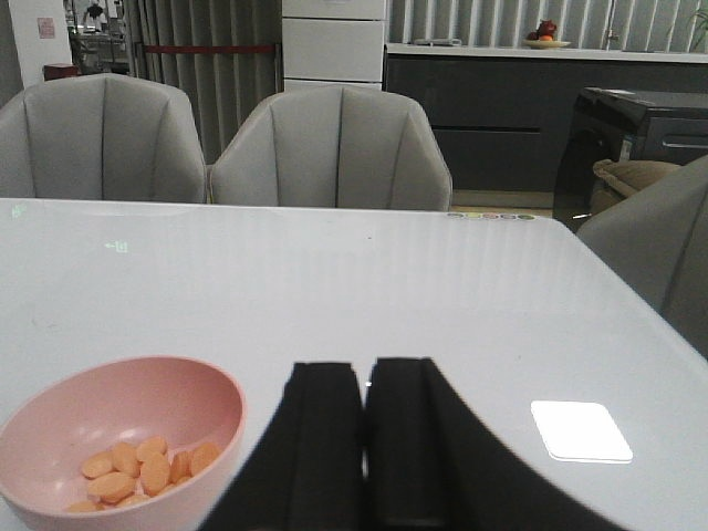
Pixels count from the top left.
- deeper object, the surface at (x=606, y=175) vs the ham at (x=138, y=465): surface at (x=606, y=175)
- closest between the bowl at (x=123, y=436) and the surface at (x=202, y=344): bowl at (x=123, y=436)
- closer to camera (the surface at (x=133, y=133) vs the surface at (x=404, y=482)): surface at (x=404, y=482)
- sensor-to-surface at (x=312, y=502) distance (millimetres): 76
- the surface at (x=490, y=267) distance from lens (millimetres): 682
